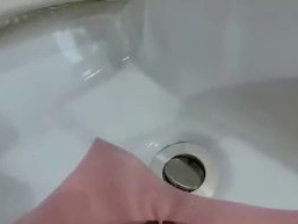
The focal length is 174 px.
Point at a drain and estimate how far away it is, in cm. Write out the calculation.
Position in the image: (183, 170)
Edge pixels: (161, 152), (218, 181)
Size in pixels = sqrt((218 - 161)**2 + (181 - 152)**2) = 64 px
Physical size ~ 5.5 cm
Distance from the camera = focal length * physical size / size in pixels = 174 * 5.5 / 64 = 15.0 cm
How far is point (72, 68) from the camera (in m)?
0.19
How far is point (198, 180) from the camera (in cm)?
14.0
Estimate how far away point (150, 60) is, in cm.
20.3
